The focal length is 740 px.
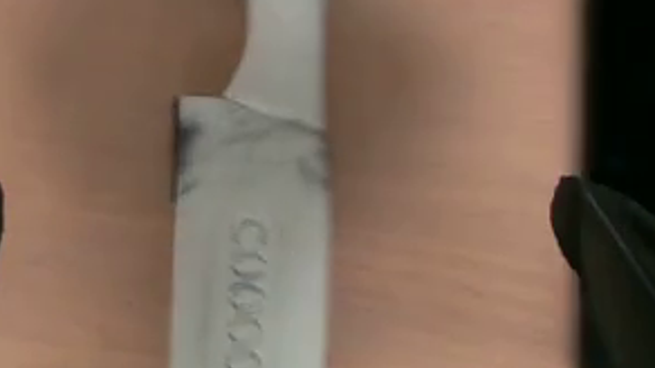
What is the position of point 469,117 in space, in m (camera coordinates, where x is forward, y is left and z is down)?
(0.249, -0.046, -0.021)

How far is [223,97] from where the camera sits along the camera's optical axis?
0.218 metres

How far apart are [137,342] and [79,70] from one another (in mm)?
91

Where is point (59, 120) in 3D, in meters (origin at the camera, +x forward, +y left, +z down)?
(0.231, 0.087, -0.021)

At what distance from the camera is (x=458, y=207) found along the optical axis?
0.242 m

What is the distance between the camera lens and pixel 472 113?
9.82 inches

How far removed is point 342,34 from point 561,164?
8.3 centimetres

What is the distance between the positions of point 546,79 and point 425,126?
0.145ft

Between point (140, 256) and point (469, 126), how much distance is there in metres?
0.114

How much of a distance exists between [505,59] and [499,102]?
0.015 m

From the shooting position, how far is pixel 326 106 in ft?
0.795

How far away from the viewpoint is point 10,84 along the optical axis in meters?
0.232

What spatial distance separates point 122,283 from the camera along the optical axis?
0.727 ft

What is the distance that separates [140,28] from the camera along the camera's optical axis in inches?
9.55

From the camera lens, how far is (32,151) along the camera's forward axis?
0.227 meters

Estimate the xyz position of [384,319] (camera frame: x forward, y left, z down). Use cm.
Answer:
(23.0, -1.7, 4.2)

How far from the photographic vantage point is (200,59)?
0.794 ft

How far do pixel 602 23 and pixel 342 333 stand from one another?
135 mm
